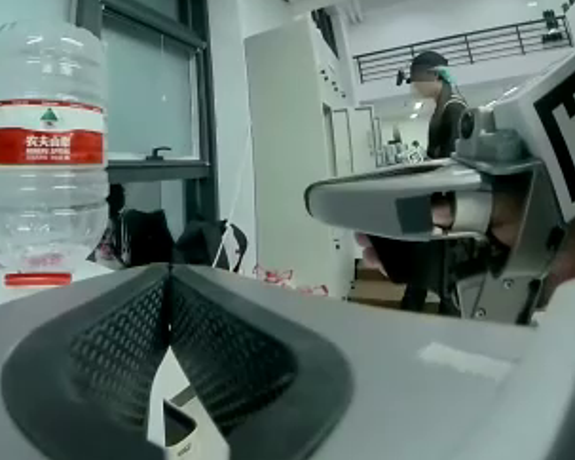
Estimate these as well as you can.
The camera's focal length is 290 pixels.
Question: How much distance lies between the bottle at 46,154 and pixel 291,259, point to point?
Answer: About 144 centimetres.

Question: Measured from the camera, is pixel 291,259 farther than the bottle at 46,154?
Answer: Yes.

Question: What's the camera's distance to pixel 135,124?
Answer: About 116 centimetres.

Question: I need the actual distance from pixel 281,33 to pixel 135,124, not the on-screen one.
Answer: About 96 centimetres.

